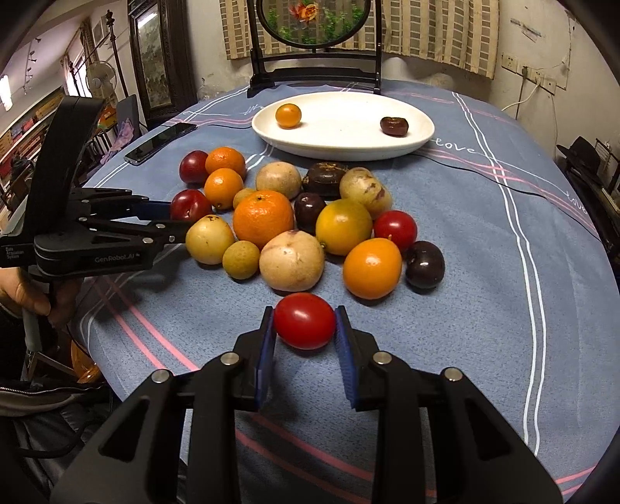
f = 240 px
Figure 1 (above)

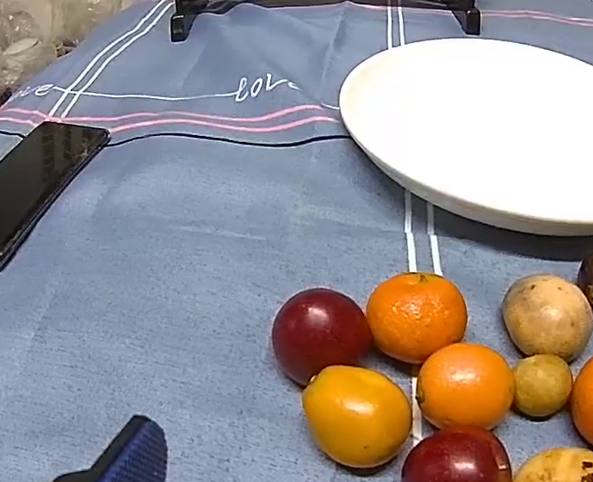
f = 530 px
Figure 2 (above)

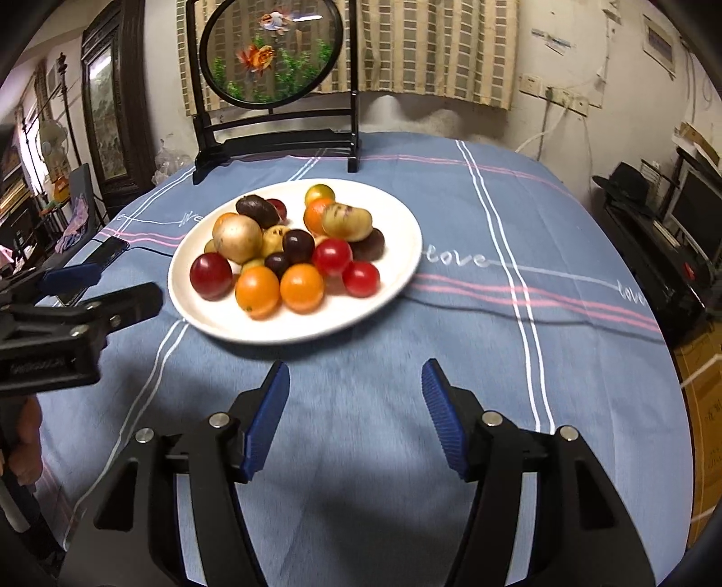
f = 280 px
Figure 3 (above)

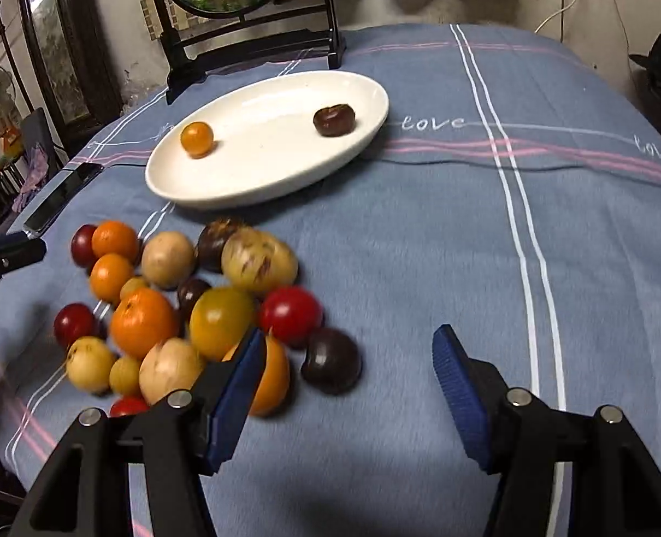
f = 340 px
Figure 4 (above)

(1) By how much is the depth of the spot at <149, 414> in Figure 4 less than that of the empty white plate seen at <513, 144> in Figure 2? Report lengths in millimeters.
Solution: 284 mm
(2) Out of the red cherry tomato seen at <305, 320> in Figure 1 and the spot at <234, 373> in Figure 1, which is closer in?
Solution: the spot at <234, 373> in Figure 1
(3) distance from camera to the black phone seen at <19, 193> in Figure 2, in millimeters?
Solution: around 342 mm
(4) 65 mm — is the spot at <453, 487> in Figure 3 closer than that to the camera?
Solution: no
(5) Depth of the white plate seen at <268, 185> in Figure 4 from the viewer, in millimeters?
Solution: around 226 mm
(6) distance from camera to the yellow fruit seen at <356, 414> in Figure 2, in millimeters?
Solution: around 180 mm
